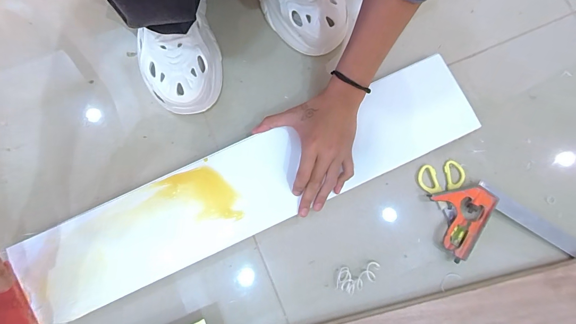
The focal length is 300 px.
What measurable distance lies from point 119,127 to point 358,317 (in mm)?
432

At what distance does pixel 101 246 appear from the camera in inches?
16.00

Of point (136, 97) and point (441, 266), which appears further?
point (136, 97)

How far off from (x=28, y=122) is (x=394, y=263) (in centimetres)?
57.5

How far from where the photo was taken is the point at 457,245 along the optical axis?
0.400 metres

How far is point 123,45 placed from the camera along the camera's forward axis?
473mm

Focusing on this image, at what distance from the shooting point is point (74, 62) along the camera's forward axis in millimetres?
466

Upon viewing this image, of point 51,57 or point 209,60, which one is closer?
point 209,60

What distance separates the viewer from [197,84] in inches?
16.32

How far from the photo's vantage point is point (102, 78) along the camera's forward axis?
0.463 meters

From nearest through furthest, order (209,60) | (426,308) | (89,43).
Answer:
(426,308) < (209,60) < (89,43)

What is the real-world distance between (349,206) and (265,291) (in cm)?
16.6

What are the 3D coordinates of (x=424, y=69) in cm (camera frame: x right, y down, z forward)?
(20.1, -13.6, 44.3)

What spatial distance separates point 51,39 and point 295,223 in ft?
1.584

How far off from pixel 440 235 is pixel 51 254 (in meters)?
0.529

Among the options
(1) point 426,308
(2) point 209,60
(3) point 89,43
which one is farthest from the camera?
(3) point 89,43

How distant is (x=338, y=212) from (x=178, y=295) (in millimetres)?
250

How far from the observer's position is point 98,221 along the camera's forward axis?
0.414 m

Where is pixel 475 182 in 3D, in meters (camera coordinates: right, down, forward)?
(0.265, 0.029, 0.424)

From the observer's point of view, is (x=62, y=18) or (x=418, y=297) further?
(x=62, y=18)

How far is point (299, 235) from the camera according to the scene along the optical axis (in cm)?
42.4

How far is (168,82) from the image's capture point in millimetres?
411

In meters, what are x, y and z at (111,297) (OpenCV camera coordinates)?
(-0.233, 0.178, 0.395)
